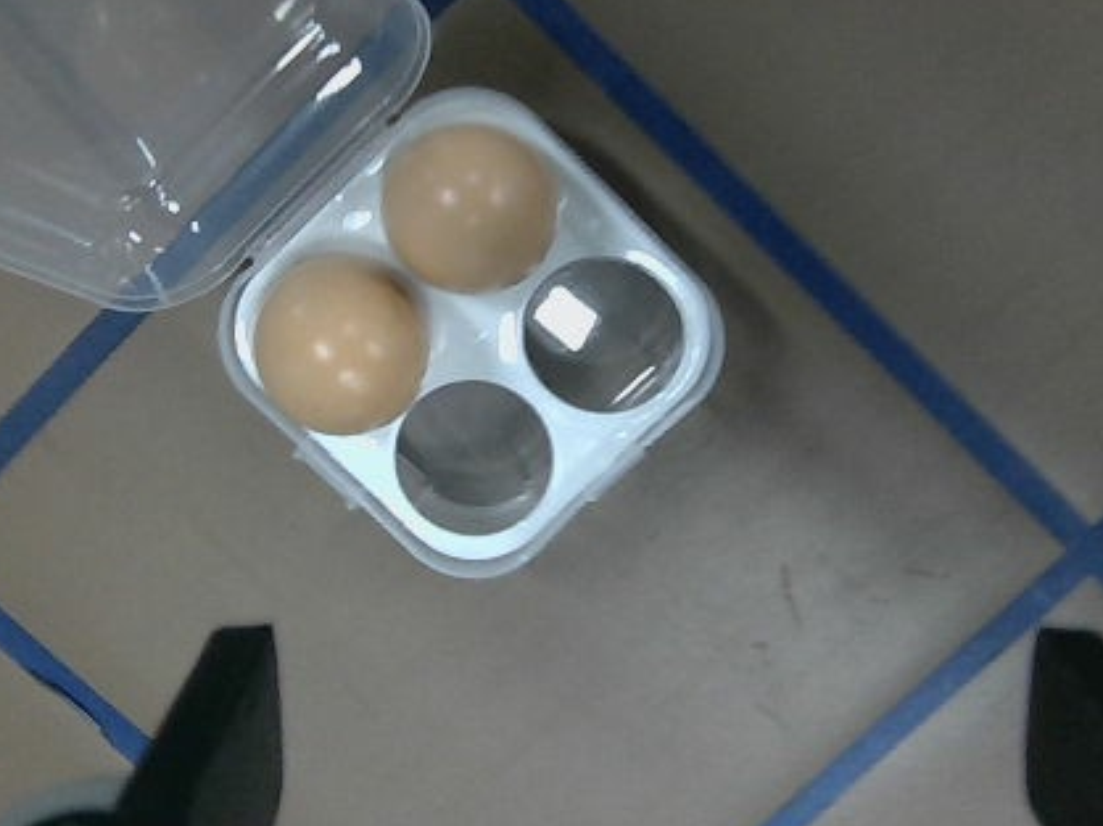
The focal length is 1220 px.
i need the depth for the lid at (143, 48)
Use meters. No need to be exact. 0.32 m
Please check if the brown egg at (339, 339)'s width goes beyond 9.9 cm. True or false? false
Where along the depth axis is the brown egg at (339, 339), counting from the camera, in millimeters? 277 mm
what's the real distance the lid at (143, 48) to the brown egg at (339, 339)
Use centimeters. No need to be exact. 11 cm
